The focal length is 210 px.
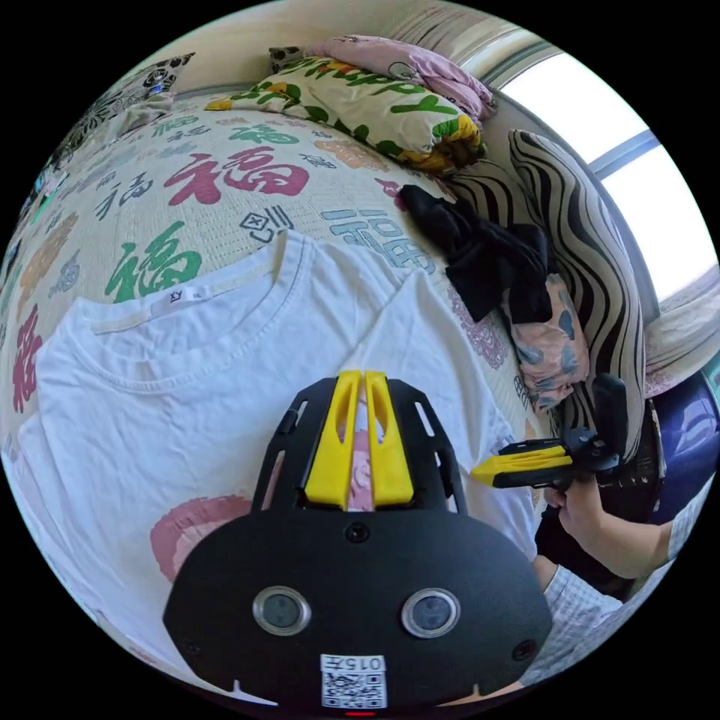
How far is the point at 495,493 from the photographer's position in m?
0.206

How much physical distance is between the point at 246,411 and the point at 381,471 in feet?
0.360

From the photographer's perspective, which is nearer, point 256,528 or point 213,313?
point 256,528

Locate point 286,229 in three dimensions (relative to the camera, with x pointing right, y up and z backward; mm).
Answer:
(-84, 151, -190)

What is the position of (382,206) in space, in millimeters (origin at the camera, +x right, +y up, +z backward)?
(30, 267, -287)

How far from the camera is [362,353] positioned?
0.610ft

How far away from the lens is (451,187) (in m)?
0.526

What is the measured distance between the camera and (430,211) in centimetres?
28.5

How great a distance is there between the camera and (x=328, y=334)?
0.178 meters

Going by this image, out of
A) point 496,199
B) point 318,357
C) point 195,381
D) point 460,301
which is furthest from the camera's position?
point 496,199

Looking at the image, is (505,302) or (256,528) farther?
(505,302)

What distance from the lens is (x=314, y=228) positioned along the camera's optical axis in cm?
20.9

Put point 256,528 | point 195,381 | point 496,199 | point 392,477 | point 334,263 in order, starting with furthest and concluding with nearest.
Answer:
point 496,199
point 334,263
point 195,381
point 392,477
point 256,528

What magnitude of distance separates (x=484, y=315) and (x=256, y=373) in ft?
1.085

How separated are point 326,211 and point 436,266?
179 mm

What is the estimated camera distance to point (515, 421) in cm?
28.9

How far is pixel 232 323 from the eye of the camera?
14.3cm

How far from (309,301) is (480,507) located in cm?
29.4

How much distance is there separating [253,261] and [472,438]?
297 mm

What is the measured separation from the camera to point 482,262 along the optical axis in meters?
0.298

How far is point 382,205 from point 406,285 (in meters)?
0.186

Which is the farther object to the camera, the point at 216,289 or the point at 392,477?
the point at 216,289

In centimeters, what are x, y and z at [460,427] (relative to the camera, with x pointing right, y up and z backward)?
(10.9, -6.7, -21.8)
